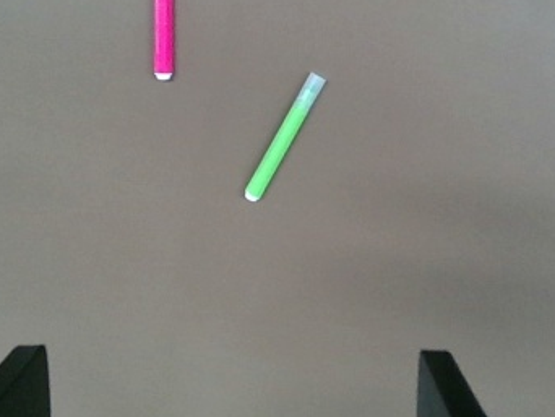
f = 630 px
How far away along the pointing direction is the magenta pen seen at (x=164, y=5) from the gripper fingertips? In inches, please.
About 16.2 in.
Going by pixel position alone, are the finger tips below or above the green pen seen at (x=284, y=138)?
Below.
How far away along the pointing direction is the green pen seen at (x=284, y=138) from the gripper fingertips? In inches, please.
About 16.5 in.
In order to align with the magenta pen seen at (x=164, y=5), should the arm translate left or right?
Left.
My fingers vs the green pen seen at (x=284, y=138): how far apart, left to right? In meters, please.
Right: 0.018 m.
